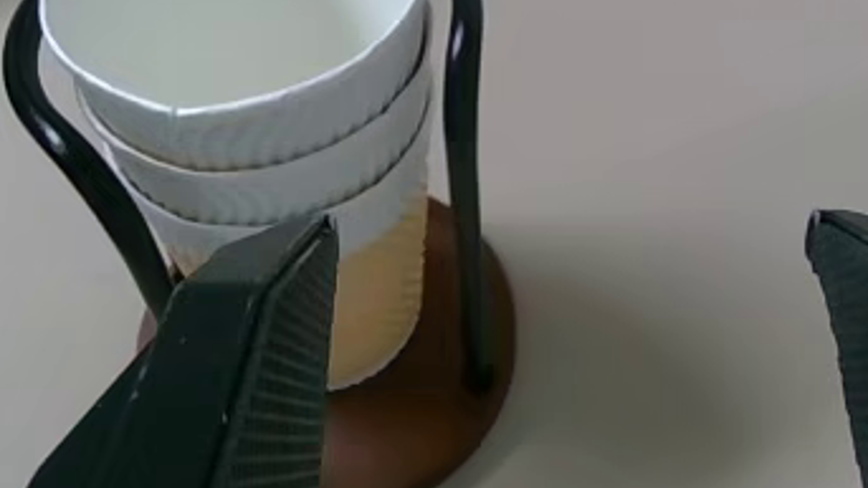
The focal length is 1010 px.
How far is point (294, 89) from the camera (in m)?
0.171
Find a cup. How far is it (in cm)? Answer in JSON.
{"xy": [231, 8], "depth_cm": 21.3}
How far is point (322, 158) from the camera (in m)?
0.187
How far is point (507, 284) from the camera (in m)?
0.297
